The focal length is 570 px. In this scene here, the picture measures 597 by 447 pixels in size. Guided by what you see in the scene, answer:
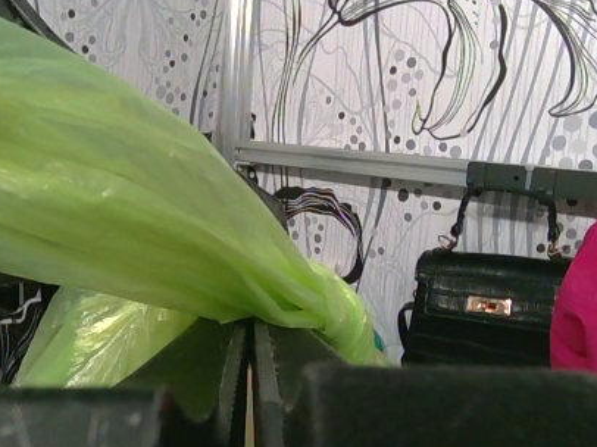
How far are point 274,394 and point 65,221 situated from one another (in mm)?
47

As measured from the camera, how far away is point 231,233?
106 millimetres

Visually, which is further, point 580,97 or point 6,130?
point 580,97

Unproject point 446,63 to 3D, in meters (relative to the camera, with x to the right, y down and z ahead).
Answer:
(0.172, -0.188, 0.684)

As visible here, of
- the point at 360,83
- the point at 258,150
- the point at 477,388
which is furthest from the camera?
the point at 258,150

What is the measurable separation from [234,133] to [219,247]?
2.562 feet

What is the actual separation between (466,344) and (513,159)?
0.21 meters

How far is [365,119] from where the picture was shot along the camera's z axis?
2.475ft

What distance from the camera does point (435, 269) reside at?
0.64 metres

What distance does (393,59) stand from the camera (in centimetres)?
72.2

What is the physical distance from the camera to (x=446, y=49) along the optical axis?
2.239 ft

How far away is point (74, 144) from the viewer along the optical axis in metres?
0.10

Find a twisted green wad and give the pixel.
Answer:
(341, 303)

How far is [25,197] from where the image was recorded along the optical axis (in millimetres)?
91

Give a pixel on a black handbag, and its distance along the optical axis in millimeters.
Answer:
[481, 303], 607 millimeters

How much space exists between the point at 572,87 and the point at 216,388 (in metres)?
0.63

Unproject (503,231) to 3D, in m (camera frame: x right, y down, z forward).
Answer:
(0.226, 0.009, 0.656)

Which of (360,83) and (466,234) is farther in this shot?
(360,83)

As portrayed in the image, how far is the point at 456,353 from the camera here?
2.072 ft
